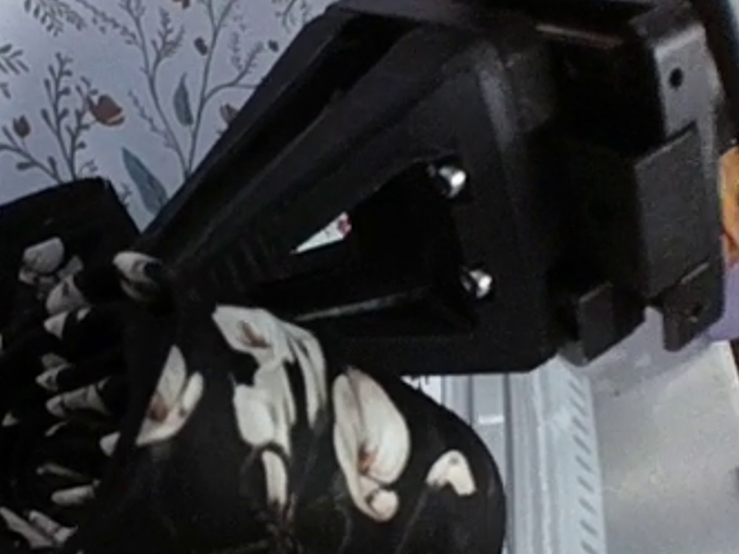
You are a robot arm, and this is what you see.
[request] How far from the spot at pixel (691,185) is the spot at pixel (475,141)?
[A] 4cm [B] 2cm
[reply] [A] 4cm
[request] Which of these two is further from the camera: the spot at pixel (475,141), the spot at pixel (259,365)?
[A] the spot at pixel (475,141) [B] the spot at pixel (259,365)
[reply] [A] the spot at pixel (475,141)
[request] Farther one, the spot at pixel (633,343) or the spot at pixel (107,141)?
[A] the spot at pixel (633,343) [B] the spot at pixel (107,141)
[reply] [A] the spot at pixel (633,343)
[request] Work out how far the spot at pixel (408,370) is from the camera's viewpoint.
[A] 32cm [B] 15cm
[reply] [B] 15cm
